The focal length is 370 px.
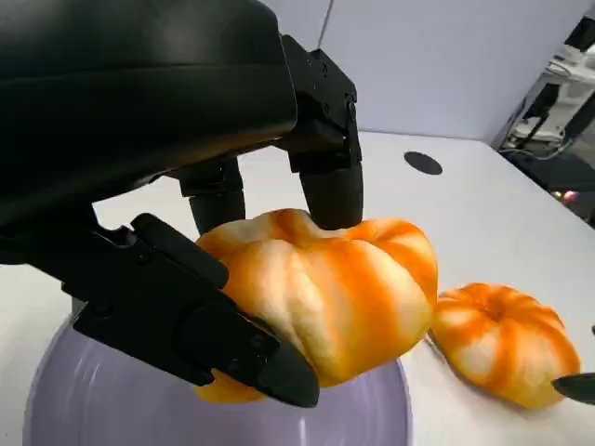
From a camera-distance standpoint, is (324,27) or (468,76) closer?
(324,27)

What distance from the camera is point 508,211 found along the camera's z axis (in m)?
0.449

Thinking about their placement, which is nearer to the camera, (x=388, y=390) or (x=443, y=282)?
(x=388, y=390)

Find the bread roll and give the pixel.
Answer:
(331, 292)

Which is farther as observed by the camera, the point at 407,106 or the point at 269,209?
the point at 407,106

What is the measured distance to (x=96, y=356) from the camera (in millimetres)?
205

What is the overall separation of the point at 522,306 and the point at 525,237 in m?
0.180

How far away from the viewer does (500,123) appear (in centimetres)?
58.2

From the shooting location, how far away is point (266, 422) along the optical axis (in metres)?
0.203

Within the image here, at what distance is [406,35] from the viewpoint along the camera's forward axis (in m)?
0.435

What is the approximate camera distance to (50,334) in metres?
0.215

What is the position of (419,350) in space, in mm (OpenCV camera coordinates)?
(85, 93, 266)

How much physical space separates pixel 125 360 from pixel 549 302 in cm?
36.2

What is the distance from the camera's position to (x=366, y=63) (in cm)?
44.7

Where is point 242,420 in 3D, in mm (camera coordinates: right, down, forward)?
(-33, 109, 201)

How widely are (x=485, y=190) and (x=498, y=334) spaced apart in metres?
0.284

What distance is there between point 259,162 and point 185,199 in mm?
102

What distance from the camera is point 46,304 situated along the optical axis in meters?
0.228
